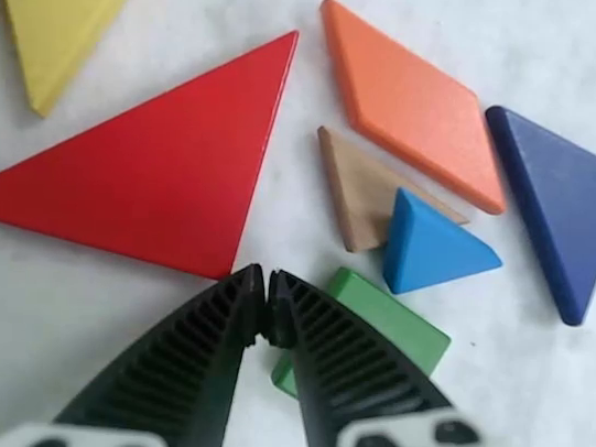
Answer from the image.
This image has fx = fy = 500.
**For this image, is the spot at <527, 443> less than 8 centimeters away from the camera? Reply YES or NO.**
NO.

**Need depth of the spot at <457, 210> from the camera.**
13.8 centimeters.

**closer one? the spot at <507, 148> / the spot at <119, 392>**
The spot at <119, 392>.

**Camera distance of the spot at <454, 347>?**
13.7 centimeters.

**Tell me the distance from the viewpoint to the spot at <176, 94>.**
11.7 centimeters.

**Camera-to-spot at <225, 199> range?**
11.9 centimeters.

**distance from the spot at <507, 148> to the spot at <225, 199>?**
7.9 centimeters.

